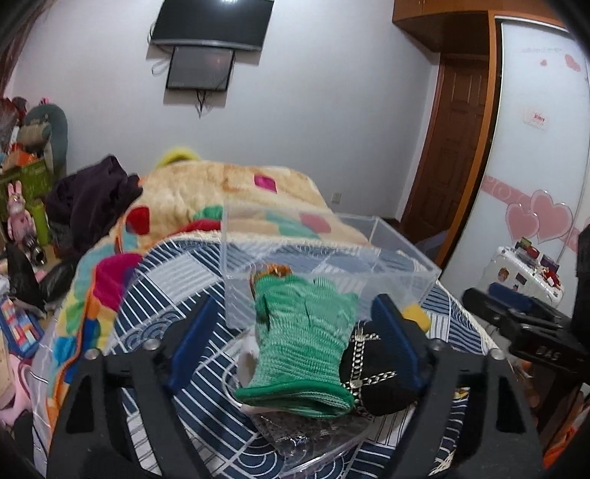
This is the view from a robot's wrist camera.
Prompt: What's the range from the camera to the striped blue bedspread at x=174, y=271?
Response: I'd say 260 millimetres.

Prompt: Order point x=406, y=205 and point x=416, y=352 by distance to the camera: which is closest?
Response: Pretty sure it's point x=416, y=352.

Prompt: Which object has the greater depth, point x=432, y=118 or point x=221, y=51?
Response: Point x=432, y=118 lies farther out.

Prompt: What's the range from the camera to point x=405, y=229?
Response: 2257 millimetres.

